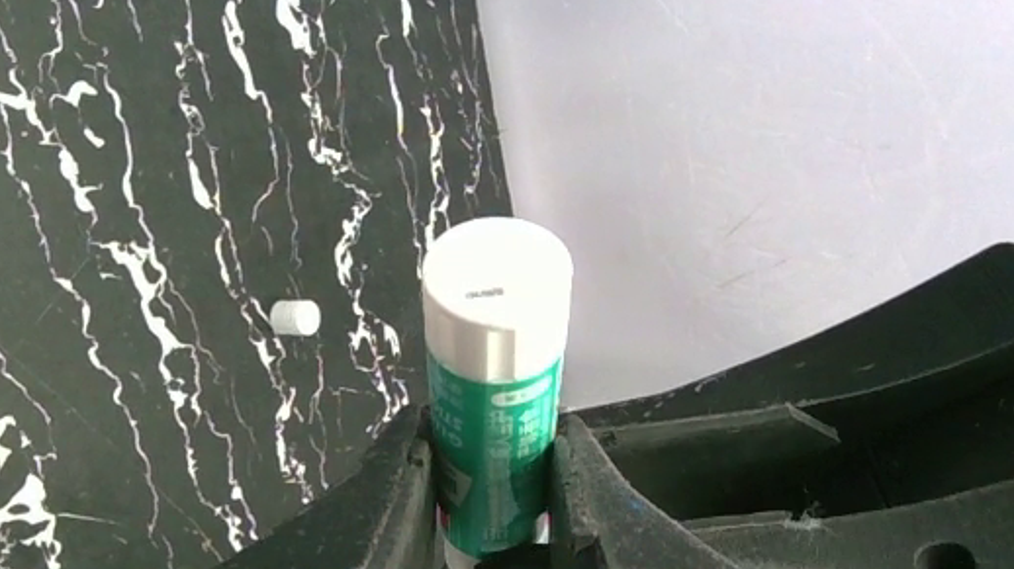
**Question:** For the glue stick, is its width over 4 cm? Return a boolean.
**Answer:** False

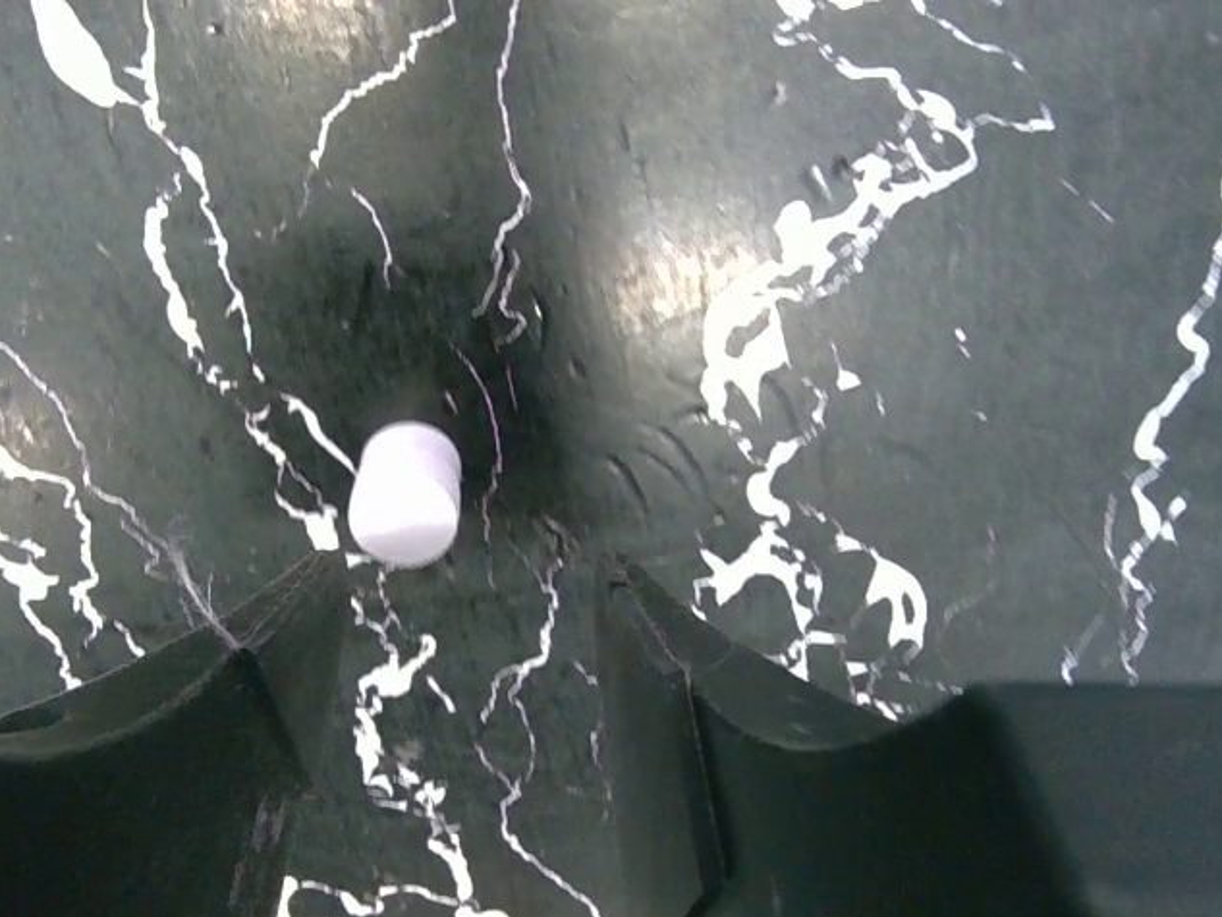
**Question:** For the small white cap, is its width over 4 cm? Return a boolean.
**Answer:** False

